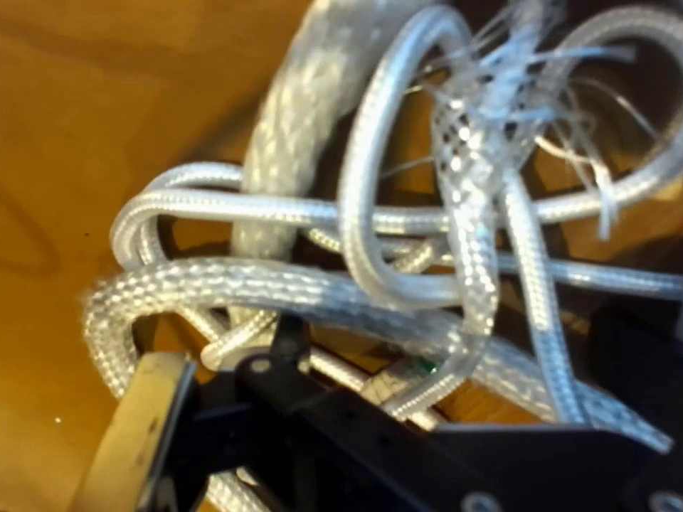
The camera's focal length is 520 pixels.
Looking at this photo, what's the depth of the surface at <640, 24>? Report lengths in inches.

4.1 inches

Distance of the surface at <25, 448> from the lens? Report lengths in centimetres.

20.2 centimetres

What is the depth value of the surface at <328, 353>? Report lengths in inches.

6.3 inches

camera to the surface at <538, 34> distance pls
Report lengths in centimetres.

11.2 centimetres

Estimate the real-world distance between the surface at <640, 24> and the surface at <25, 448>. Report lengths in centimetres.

23.8 centimetres

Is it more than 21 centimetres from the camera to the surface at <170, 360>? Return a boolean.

false

